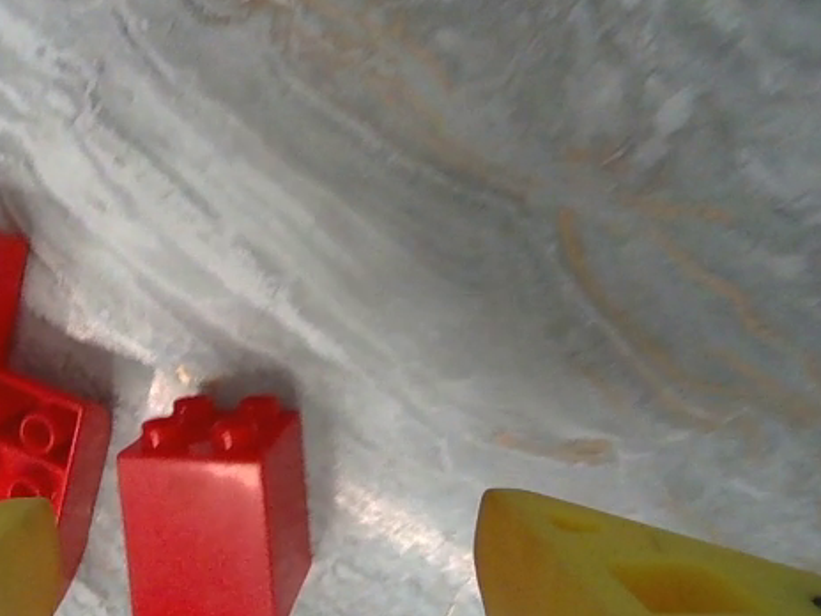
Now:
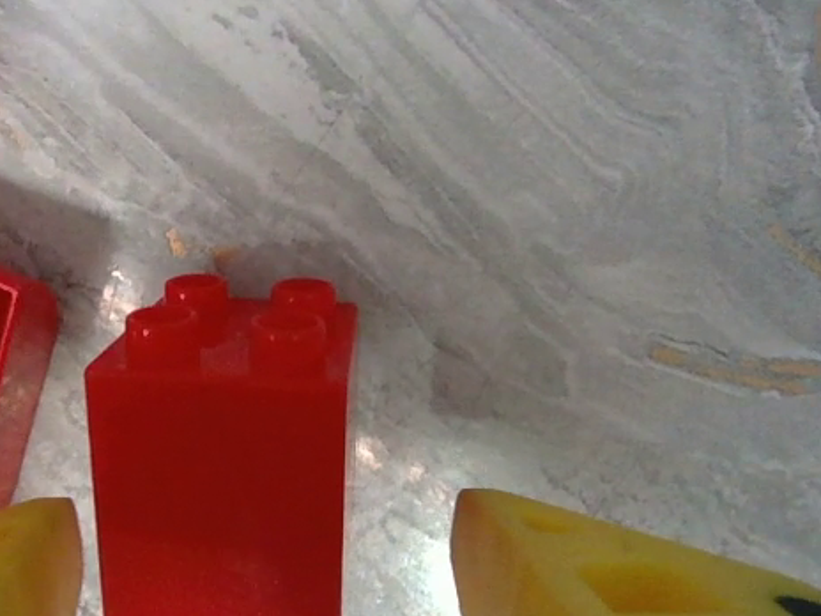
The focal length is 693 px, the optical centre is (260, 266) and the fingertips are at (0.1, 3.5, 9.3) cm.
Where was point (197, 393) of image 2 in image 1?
[179, 469]
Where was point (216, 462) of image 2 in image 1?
[194, 512]
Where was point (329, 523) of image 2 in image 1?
[263, 550]
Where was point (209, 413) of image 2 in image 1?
[187, 481]
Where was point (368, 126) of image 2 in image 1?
[295, 297]
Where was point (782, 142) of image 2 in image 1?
[552, 297]
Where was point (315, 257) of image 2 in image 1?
[271, 381]
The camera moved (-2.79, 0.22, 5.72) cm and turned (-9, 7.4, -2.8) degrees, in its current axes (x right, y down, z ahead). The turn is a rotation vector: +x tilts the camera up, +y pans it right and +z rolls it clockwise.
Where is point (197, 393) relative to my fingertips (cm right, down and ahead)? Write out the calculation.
In image 1: (179, 469)
Lens distortion: small
Without the rotation = (179, 469) rotated by (9, -7.4, 2.8) degrees = (83, 352)
Shift in x = 83 - 197 = -114 px
Pixels from centre = 83 - 260 = -177 px
Depth = (focal length · move right - pixels from centre · move ahead) / shift = (693 · (-2.79) - (-177) · 5.72) / (-114) = (-1933.47 - (-1012.44)) / (-114) = -921.03 / (-114) = 8.1 cm
Right of the camera = (x - centre x) · depth / focal length = (197 - 260) · 8.1 / 693 = -0.7 cm
Down from the camera = (y - centre y) · depth / focal length = (393 - 266) · 8.1 / 693 = 1.5 cm
Offset = (right, down, depth) - fingertips = (-0.7, 1.5, 8.1) - (0.1, 3.5, 9.3) = (-0.8, -2.0, -1.2) cm
Between the fingers? no
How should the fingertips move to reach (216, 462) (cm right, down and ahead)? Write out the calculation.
In image 1: (194, 512)
Lens distortion: small
Without the rotation = (194, 512) rotated by (9, -7.4, 2.8) degrees = (97, 393)
Shift in x = 97 - 216 = -119 px
Pixels from centre = 97 - 260 = -163 px
Depth = (focal length · move right - pixels from centre · move ahead) / shift = (693 · (-2.79) - (-163) · 5.72) / (-119) = (-1933.47 - (-932.36)) / (-119) = -1001.11 / (-119) = 8.4 cm
Right of the camera = (x - centre x) · depth / focal length = (216 - 260) · 8.4 / 693 = -0.5 cm
Down from the camera = (y - centre y) · depth / focal length = (462 - 266) · 8.4 / 693 = 2.4 cm
Offset = (right, down, depth) - fingertips = (-0.5, 2.4, 8.4) - (0.1, 3.5, 9.3) = (-0.6, -1.1, -0.9) cm
Between the fingers? maybe
